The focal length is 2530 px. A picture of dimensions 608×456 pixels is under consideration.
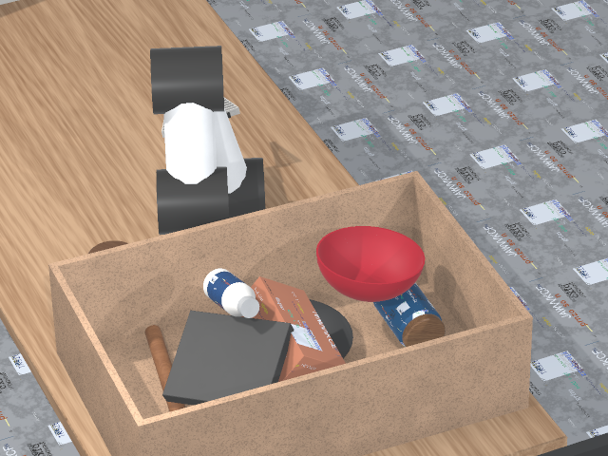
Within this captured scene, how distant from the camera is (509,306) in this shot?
3.674 metres

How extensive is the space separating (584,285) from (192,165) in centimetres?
135.1

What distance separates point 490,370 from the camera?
3.658 m

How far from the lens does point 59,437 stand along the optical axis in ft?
15.165

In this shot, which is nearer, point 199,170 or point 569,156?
point 199,170

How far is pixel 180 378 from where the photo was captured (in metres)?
3.673

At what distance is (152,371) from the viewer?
380.7cm

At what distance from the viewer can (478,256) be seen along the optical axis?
147.59 inches

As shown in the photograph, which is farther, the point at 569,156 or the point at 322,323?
the point at 569,156

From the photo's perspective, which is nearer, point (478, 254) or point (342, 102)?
point (478, 254)

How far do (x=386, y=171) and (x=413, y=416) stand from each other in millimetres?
1685

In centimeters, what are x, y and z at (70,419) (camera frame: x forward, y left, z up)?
(372.6, 34.3, -28.2)

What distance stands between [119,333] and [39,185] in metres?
0.444

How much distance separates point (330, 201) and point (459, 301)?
0.250 m

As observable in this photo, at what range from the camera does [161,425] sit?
11.373 feet

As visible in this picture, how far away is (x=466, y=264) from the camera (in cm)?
379.5

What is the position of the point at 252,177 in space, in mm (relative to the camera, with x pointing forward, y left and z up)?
(3992, 82, 80)
